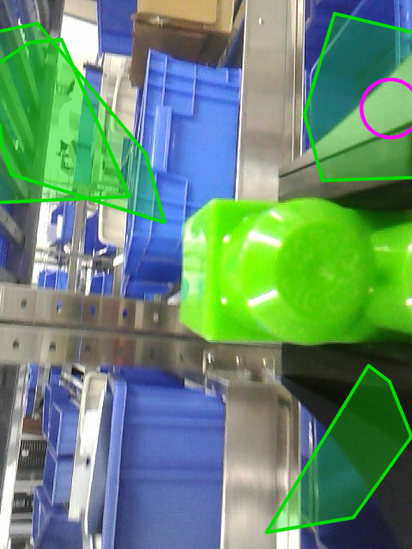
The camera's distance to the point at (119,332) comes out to 63 cm.
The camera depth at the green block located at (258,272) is 8 cm.
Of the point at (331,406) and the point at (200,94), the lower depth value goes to the point at (331,406).
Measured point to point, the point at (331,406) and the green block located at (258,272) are 3 cm apart.
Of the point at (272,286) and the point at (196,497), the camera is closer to the point at (272,286).
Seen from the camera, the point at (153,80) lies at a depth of 67 cm.
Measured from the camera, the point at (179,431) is 54 cm away.
